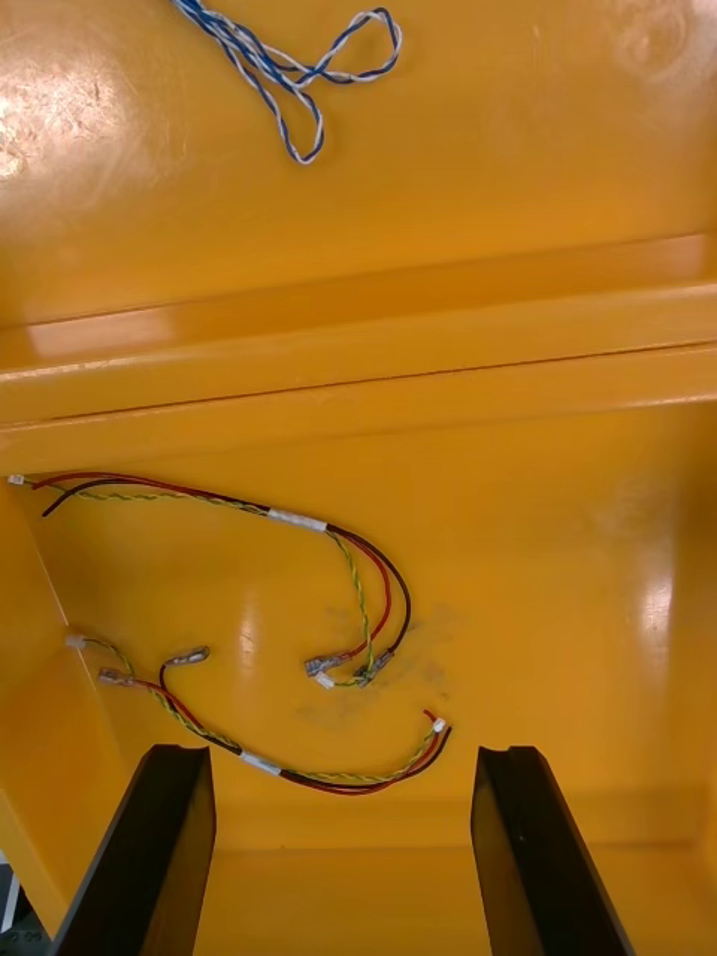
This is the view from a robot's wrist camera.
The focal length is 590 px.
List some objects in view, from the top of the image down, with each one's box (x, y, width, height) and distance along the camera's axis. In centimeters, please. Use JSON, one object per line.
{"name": "blue white twisted cable", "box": [170, 0, 233, 166], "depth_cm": 17.2}
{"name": "yellow plastic bin", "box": [0, 0, 717, 956], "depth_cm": 14.5}

